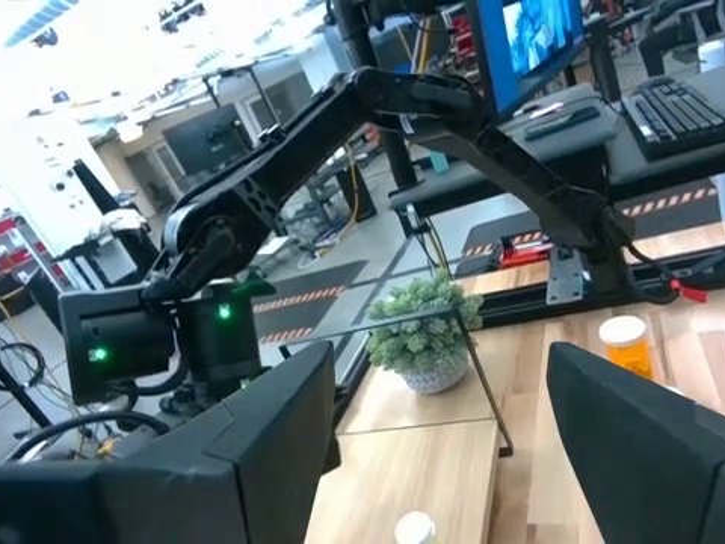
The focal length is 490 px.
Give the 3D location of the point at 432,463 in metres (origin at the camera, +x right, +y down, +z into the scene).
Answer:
(0.068, 0.184, 0.465)

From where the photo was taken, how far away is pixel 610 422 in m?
0.077

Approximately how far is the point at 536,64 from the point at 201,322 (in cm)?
65.0

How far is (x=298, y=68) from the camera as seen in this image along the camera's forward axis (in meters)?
4.889

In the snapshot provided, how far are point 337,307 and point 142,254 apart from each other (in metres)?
2.978

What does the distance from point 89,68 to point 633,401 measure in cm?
543.9

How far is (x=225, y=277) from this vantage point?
369 millimetres

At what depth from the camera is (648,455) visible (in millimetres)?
67

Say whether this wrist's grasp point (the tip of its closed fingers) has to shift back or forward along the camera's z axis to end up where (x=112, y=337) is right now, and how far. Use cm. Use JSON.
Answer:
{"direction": "forward", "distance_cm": 23.2}

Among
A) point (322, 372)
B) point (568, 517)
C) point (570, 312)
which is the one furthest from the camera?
point (570, 312)

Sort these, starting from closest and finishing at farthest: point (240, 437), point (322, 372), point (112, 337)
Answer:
point (240, 437) < point (322, 372) < point (112, 337)

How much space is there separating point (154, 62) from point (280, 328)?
296.1cm

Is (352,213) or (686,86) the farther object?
(352,213)

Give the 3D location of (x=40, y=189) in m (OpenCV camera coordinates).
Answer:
(-2.861, -0.733, 4.552)

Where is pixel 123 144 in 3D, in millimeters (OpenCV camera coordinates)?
(-2262, -1212, 4809)

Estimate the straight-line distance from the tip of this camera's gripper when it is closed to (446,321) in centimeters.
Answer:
48.2

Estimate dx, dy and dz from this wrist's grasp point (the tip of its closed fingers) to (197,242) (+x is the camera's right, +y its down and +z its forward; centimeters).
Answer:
(-13.5, -4.1, 25.0)

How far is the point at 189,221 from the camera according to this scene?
355mm

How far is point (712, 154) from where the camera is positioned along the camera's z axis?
2.511 ft

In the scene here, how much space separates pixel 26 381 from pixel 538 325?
3.391 metres

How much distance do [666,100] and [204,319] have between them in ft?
3.595

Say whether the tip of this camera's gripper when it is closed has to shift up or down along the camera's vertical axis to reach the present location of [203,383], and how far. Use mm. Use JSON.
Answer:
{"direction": "down", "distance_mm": 62}

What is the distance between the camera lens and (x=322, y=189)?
191.85 inches

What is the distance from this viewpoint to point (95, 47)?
4505mm

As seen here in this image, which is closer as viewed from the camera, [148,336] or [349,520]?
[148,336]

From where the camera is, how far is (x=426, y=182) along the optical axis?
3.309 ft

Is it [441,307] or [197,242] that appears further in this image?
[441,307]
